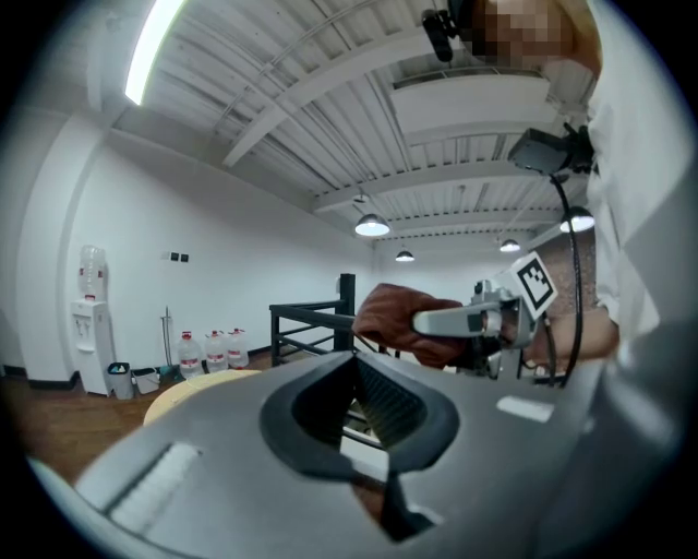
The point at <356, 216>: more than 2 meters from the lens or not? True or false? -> True.
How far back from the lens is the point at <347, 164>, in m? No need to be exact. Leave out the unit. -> 1.9
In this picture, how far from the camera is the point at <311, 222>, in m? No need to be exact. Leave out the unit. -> 2.8
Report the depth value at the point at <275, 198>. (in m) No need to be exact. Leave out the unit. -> 2.2
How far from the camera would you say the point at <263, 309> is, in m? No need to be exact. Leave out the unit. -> 2.1
